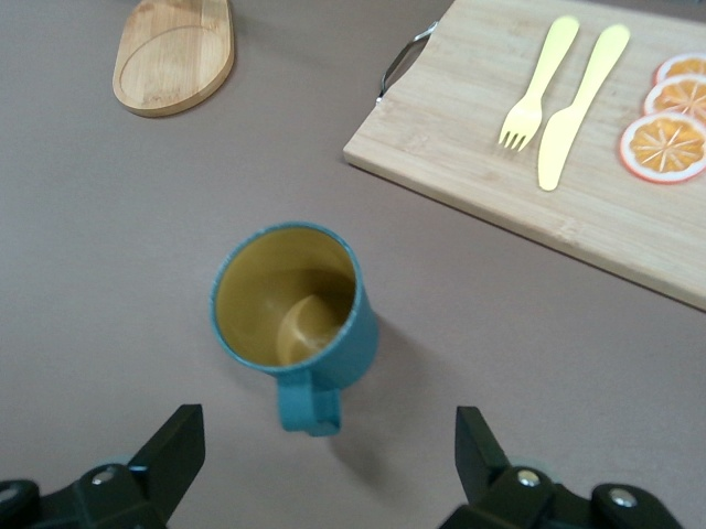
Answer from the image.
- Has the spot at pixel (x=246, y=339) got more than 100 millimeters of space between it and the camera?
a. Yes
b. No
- a.
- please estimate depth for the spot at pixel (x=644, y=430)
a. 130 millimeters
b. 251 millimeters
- b.
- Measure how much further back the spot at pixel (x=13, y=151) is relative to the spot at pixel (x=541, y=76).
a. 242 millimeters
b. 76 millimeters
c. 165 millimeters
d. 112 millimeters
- d.
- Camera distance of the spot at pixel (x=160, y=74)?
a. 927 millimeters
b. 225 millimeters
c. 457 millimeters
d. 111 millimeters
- c.
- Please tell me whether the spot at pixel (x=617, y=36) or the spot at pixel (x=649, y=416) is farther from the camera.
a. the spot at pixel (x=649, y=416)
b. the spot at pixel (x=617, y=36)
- b.
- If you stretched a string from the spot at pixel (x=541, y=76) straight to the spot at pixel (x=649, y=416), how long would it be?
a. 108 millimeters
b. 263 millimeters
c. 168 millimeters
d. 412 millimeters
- b.
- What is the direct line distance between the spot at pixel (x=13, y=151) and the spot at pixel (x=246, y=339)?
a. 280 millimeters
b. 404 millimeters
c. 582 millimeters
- b.
